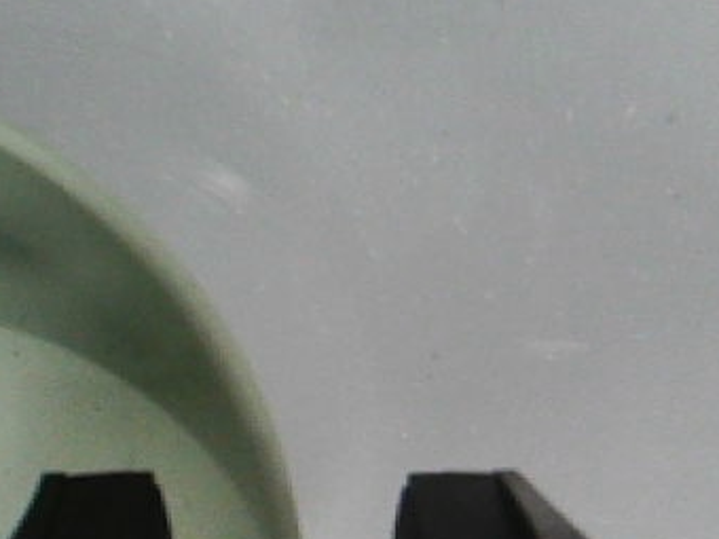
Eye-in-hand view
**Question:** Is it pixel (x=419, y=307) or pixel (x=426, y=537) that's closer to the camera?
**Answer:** Pixel (x=426, y=537)

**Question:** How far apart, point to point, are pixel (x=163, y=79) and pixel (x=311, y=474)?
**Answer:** 2.8 in

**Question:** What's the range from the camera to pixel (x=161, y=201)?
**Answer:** 6.8 in

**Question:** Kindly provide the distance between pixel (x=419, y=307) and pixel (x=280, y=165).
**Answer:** 1.3 in

